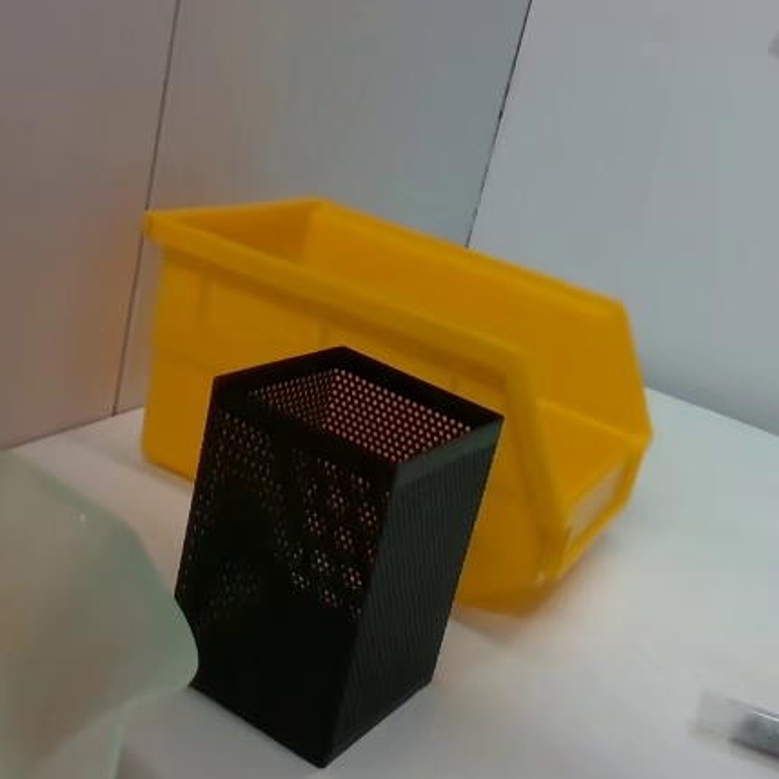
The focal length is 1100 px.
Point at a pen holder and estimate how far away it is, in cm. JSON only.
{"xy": [331, 549], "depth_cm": 33.9}
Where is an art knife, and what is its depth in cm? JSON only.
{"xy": [767, 725], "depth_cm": 42.4}
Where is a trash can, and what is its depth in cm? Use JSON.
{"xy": [413, 320], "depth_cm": 43.4}
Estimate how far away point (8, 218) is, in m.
0.460
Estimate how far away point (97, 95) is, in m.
0.479
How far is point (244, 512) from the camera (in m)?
0.352
